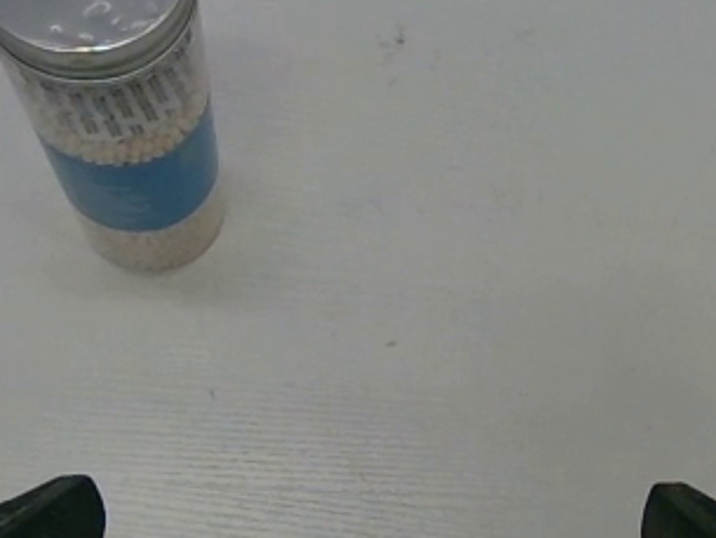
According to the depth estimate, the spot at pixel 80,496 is 0.141m from the camera.
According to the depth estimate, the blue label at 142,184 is 0.311m from the camera.
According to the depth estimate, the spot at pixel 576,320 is 0.386m from the camera.
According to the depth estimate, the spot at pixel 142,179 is 0.308m from the camera.
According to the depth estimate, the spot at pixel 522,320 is 0.385m from the camera.
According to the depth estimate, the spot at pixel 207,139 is 0.323m from the camera.
